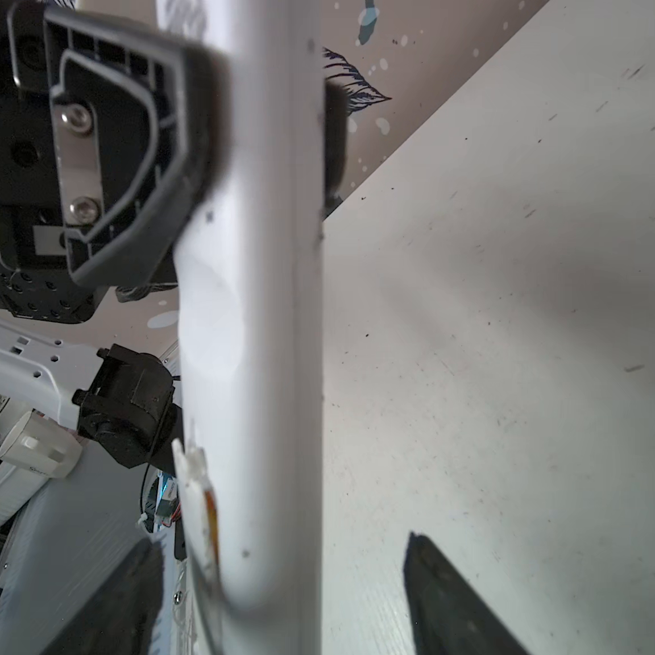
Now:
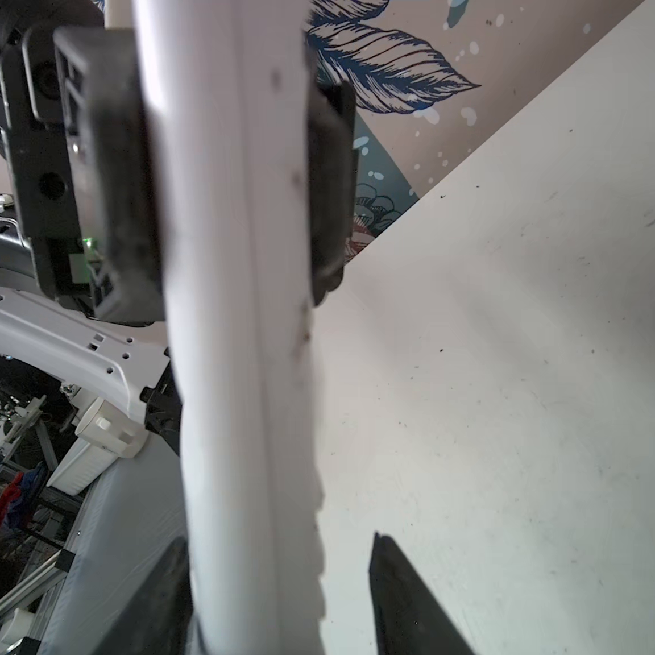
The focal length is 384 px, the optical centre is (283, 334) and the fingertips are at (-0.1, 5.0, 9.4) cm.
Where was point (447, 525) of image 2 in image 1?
[378, 488]
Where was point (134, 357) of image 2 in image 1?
[64, 359]
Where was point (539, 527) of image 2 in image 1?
[453, 477]
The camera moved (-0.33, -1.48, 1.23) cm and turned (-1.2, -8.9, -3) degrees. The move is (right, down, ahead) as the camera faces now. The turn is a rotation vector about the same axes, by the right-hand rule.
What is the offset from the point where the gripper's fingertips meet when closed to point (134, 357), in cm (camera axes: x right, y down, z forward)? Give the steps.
In image 1: (64, 359)
Lens distortion: small
With the camera's turn undone = (64, 359) rotated by (1.2, 8.9, 3) degrees = (137, 340)
Shift in y = 340 - 357 = -17 px
Pixels from centre = 340 - 334 = 6 px
Depth = (focal length × move down - pixels from centre × move ahead) / shift = (384 × (-1.48) - 6 × 1.23) / (-17) = (-568.32 - 7.38) / (-17) = -575.7 / (-17) = 33.9 cm
Right of the camera = (x - centre x) × depth / focal length = (134 - 283) × 33.9 / 384 = -13.2 cm
Down from the camera = (y - centre y) × depth / focal length = (357 - 334) × 33.9 / 384 = 2.0 cm
From the fingertips = (right, down, depth) - fingertips = (-13.2, 2.0, 33.9) - (-0.1, 5.0, 9.4) = (-13.1, -3.0, 24.5) cm
Would the fingertips close on that exact spot? no
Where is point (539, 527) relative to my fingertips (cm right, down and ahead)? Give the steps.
In image 1: (453, 477)
Lens distortion: small
With the camera's turn undone = (453, 477) rotated by (1.2, 8.9, 3) degrees = (520, 491)
Shift in y = 491 - 527 = -36 px
Pixels from centre = 491 - 334 = 157 px
Depth = (focal length × move down - pixels from centre × move ahead) / shift = (384 × (-1.48) - 157 × 1.23) / (-36) = (-568.32 - 193.11) / (-36) = -761.43 / (-36) = 21.2 cm
Right of the camera ≈ 14.2 cm
Down from the camera ≈ 10.0 cm
From the fingertips = (right, down, depth) - fingertips = (14.2, 10.0, 21.2) - (-0.1, 5.0, 9.4) = (14.3, 5.0, 11.8) cm
Would the fingertips close on that exact spot? no
